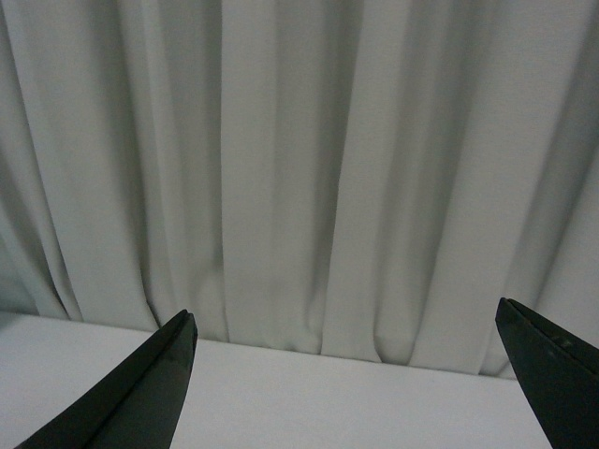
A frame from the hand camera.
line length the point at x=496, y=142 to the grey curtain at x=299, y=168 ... 20.9 centimeters.
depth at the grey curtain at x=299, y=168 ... 43.6 centimeters.
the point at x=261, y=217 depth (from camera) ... 45.9 centimeters.
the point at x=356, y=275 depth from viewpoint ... 47.8 centimeters.
